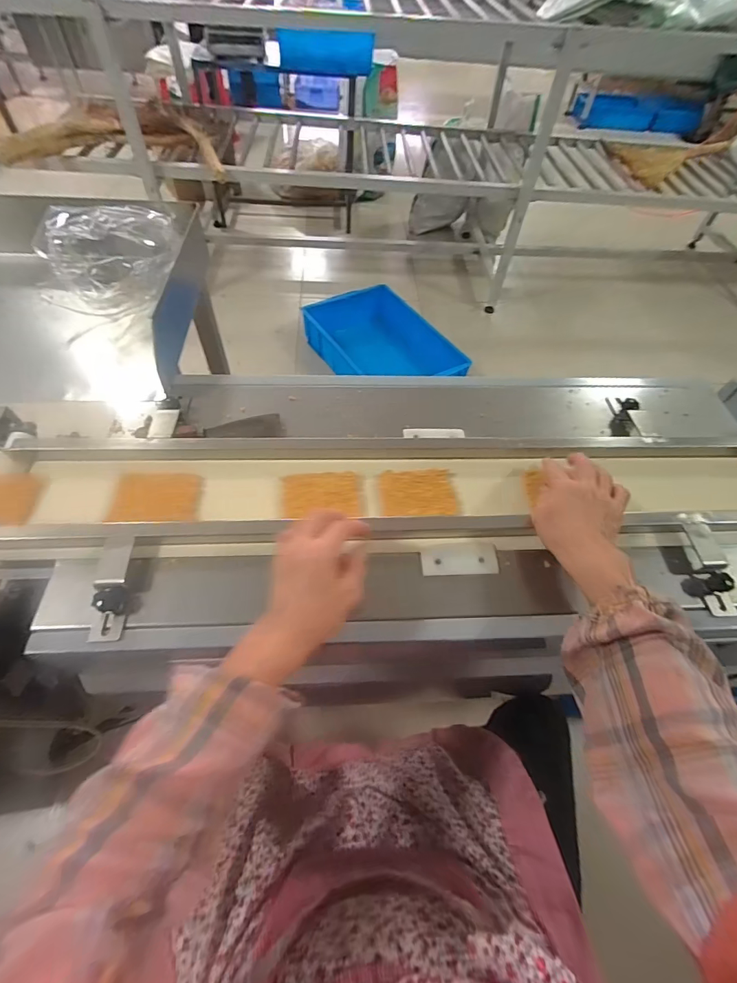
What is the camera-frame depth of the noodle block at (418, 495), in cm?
50.8
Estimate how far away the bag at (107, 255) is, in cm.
69.1
